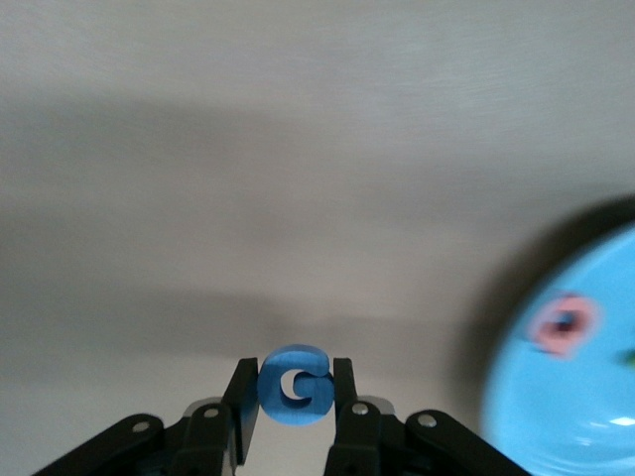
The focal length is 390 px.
Give the depth of the blue plate @ x=585, y=398 relative to the camera. Answer in cm. Answer in JSON.
=> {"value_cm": 22.0}
Give the depth of the point at x=106, y=395 relative to the camera. Answer in cm. Answer in JSON.
=> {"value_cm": 20.2}
Give the depth of the point at x=456, y=302 relative to the camera. Answer in cm. Answer in JSON.
=> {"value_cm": 19.8}
Give the depth of the point at x=138, y=56 relative to the camera. Answer in cm. Answer in JSON.
=> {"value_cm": 15.2}
Give the depth of the point at x=221, y=86 relative to the camera. Answer in cm. Answer in JSON.
=> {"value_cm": 15.8}
